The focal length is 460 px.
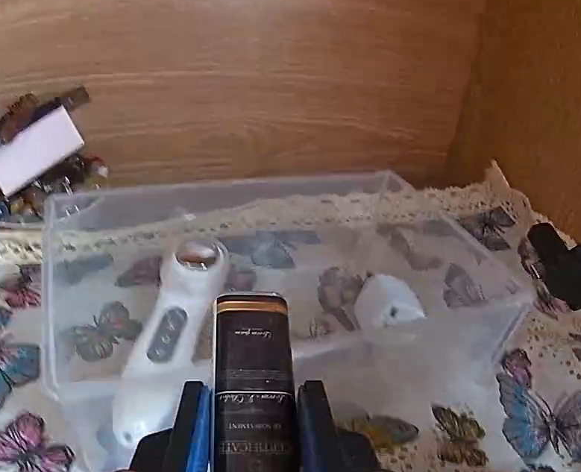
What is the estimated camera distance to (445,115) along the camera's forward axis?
0.522 m

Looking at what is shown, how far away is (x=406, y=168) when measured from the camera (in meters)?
0.542

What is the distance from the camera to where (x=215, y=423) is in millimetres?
107

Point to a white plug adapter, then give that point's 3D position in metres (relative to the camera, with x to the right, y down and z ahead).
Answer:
(391, 306), at (0.062, 0.043, 0.275)

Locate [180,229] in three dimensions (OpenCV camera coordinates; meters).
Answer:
(-0.085, -0.006, 0.349)

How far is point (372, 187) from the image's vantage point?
14.08 inches

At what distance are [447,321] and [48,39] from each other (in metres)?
0.354

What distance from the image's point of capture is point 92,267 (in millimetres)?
312

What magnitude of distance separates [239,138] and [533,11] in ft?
1.130

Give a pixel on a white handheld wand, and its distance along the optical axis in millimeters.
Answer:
(167,336), 241 millimeters

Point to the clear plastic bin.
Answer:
(495, 314)

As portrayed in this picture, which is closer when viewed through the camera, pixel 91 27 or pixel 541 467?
pixel 541 467

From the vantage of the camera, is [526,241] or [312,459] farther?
[526,241]

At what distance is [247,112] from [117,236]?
0.589ft

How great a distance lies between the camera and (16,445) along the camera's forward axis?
18.1 cm

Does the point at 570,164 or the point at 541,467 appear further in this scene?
the point at 570,164

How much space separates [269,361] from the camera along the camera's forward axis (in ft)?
0.398

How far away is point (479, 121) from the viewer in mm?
499

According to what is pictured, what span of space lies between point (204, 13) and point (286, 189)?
6.93 inches

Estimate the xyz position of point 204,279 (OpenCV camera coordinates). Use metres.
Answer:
(-0.051, 0.026, 0.271)
